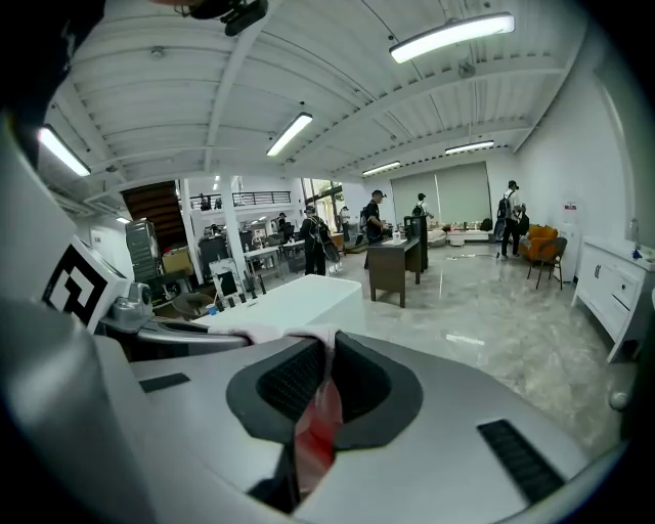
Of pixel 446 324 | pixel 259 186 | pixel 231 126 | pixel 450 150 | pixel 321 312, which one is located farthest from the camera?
pixel 259 186

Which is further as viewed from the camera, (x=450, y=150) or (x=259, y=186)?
(x=259, y=186)

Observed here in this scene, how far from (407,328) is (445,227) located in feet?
15.243

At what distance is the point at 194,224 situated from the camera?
3.477 m

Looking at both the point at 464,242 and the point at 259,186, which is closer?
the point at 464,242

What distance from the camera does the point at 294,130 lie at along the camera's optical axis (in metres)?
1.885

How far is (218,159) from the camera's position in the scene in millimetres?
2584

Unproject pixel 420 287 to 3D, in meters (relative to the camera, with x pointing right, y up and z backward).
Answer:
(1.354, -0.466, -2.098)

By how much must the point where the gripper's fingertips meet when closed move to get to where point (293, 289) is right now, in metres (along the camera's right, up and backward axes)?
(-0.328, -0.259, -1.307)

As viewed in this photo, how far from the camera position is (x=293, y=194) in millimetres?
5018

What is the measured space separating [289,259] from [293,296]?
9.892 ft

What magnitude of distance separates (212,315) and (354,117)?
321.4 centimetres

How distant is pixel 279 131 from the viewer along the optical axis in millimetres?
2254

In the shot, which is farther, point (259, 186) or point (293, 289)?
point (259, 186)

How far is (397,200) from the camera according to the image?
4805 mm

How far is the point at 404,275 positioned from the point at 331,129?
2.790m

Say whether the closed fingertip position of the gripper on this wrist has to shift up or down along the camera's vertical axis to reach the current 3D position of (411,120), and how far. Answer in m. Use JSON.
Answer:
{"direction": "up", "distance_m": 2.612}

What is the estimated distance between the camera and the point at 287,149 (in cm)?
301.6

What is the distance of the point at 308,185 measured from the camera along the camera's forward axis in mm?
4883

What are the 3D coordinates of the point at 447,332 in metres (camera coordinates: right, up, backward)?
(1.092, -0.704, -1.142)

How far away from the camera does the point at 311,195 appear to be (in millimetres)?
4923

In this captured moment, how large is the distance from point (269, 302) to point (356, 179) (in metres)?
4.772

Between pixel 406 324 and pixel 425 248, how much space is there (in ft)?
5.757

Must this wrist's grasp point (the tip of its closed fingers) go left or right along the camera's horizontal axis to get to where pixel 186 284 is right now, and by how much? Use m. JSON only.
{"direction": "left", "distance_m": 2.751}

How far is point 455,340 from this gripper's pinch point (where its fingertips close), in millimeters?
1581

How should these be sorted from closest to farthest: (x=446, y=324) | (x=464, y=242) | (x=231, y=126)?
(x=446, y=324), (x=231, y=126), (x=464, y=242)

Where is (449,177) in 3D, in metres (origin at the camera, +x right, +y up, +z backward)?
(3.675, 2.384, -3.737)
